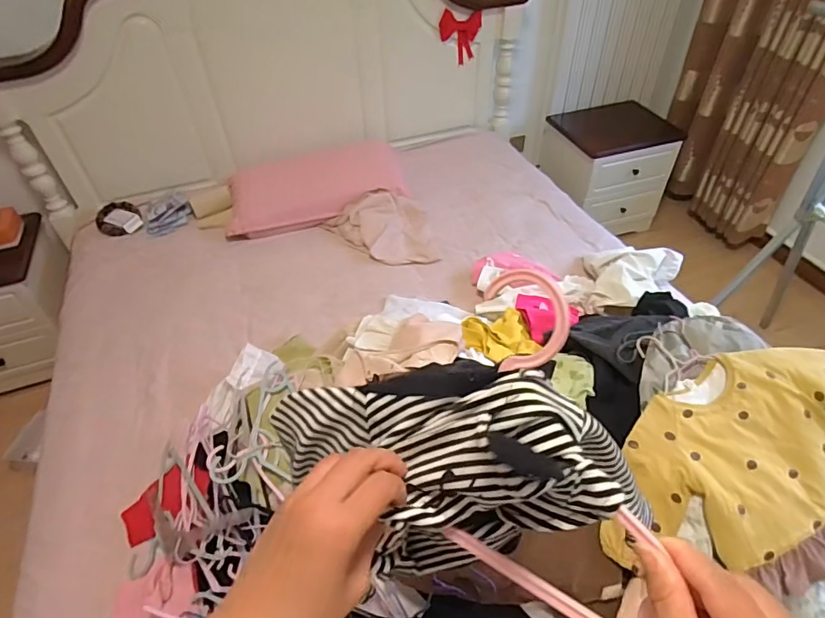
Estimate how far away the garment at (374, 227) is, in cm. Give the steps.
Endpoints: (350, 204), (439, 259)
Actual size ~ 35.4 cm
Apparent size = sqrt((439 - 350)**2 + (259 - 204)**2) = 105 px
Focal length ~ 490 px
Distance from the camera = focal length * actual size / apparent size = 490 * 35.4 / 105 = 165.2 cm
